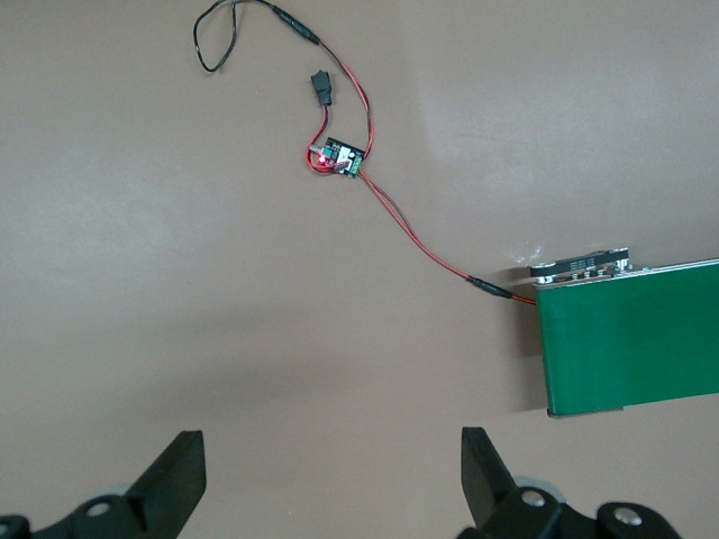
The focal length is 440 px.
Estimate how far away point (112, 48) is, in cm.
52.7
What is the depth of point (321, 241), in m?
0.550
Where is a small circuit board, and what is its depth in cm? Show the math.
Position in the image: (345, 156)
Endpoints: (322, 150), (359, 165)
Size in pixels = √((359 − 322)² + (165 − 150)²) = 40 px
Real size ≈ 4.9 cm
Distance from the camera = focal length × real size / size in pixels = 440 × 4.9 / 40 = 53.9 cm
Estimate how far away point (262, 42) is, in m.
0.522
